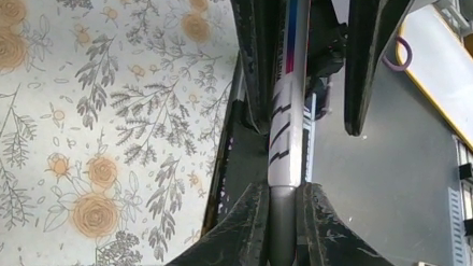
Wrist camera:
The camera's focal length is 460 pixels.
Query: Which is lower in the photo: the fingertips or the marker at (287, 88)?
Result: the fingertips
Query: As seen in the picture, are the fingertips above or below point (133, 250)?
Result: above
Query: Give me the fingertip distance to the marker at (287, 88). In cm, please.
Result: about 3 centimeters
